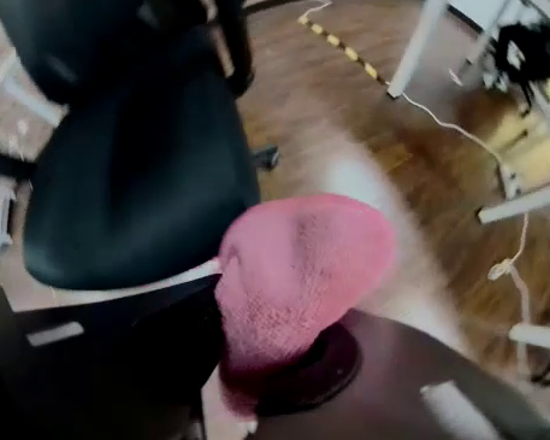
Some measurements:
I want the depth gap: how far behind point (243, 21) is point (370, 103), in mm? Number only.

523

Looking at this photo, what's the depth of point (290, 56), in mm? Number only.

739

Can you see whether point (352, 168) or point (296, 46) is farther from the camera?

point (296, 46)

